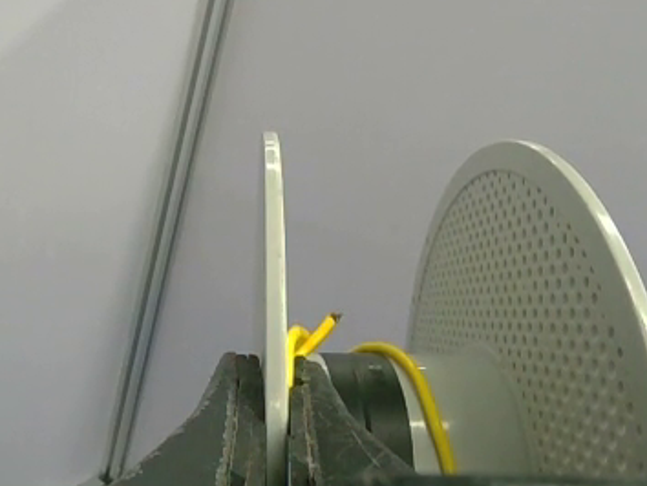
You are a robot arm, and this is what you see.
depth at pixel (434, 287) (meters): 0.230
pixel (443, 30) camera distance (meters): 0.813
depth reading for pixel (296, 48) (meters): 0.888
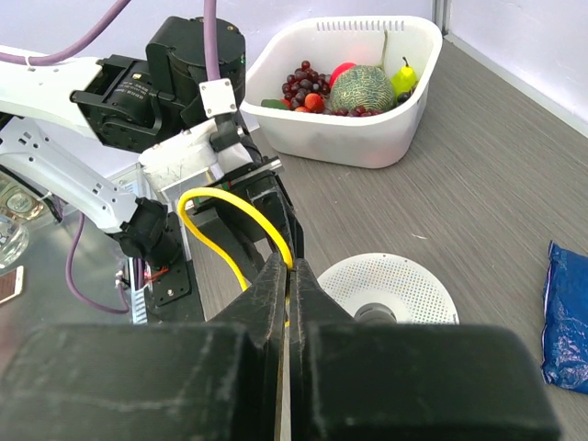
depth at pixel (78, 266) (meters): 0.747
pixel (140, 285) camera distance (meters): 0.673
depth reading for pixel (308, 171) (meters): 0.715
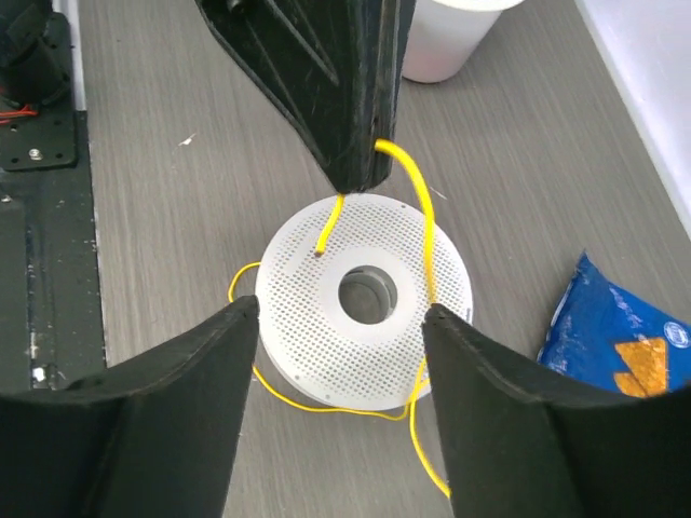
depth at pixel (364, 353) (meters): 0.364
pixel (162, 386) camera distance (meters): 0.075
depth reading for pixel (587, 338) (meters): 0.441
